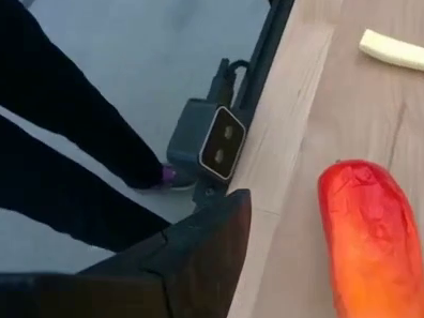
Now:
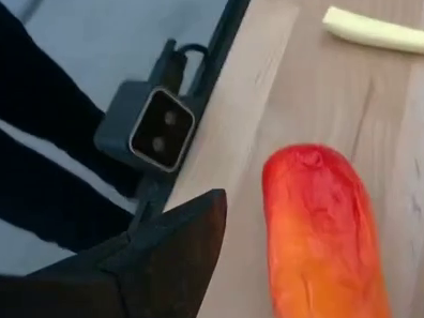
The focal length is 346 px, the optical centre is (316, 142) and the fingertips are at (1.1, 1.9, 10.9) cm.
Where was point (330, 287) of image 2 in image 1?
[385, 285]
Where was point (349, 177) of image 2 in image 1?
[396, 191]
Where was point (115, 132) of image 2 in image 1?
[185, 146]
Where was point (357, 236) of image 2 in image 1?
[406, 242]
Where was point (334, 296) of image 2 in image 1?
[389, 292]
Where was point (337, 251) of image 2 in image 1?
[390, 255]
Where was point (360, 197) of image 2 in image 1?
[406, 209]
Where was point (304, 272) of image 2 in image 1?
[363, 272]
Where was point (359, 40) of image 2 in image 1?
[394, 62]
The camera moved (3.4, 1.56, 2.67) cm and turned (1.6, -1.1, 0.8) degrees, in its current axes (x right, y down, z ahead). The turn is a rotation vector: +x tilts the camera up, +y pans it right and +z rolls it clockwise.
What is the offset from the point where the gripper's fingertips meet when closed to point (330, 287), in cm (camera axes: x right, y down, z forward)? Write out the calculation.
In image 1: (385, 285)
Lens distortion: small
Without the rotation = (385, 285) rotated by (-1.6, 1.1, -0.8) degrees = (395, 296)
Disparity in x = 395 - 330 = 65 px
Pixels from centre = 395 - 316 = 79 px
Depth = (focal length * move right - pixels from centre * move ahead) / disparity = (346 * 3.4 - 79 * 2.67) / 65 = (1176.4 - 210.93) / 65 = 965.47 / 65 = 14.9 cm
Right of the camera = (x - centre x) * depth / focal length = (330 - 316) * 14.9 / 346 = 0.6 cm
Down from the camera = (y - centre y) * depth / focal length = (287 - 142) * 14.9 / 346 = 6.2 cm
From the fingertips = (right, down, depth) - fingertips = (0.6, 6.2, 14.9) - (1.1, 1.9, 10.9) = (-0.5, 4.3, 4.0) cm
Is that point where the fingertips would close? no
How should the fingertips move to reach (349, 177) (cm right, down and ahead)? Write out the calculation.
In image 1: (396, 191)
Lens distortion: small
Without the rotation = (396, 191) rotated by (-1.6, 1.1, -0.8) degrees = (404, 200)
Disparity in x = 404 - 349 = 55 px
Pixels from centre = 404 - 316 = 88 px
Depth = (focal length * move right - pixels from centre * move ahead) / disparity = (346 * 3.4 - 88 * 2.67) / 55 = (1176.4 - 234.96) / 55 = 941.44 / 55 = 17.1 cm
Right of the camera = (x - centre x) * depth / focal length = (349 - 316) * 17.1 / 346 = 1.6 cm
Down from the camera = (y - centre y) * depth / focal length = (177 - 142) * 17.1 / 346 = 1.7 cm
From the fingertips = (right, down, depth) - fingertips = (1.6, 1.7, 17.1) - (1.1, 1.9, 10.9) = (0.5, -0.2, 6.2) cm
Is that point where the fingertips would close? no
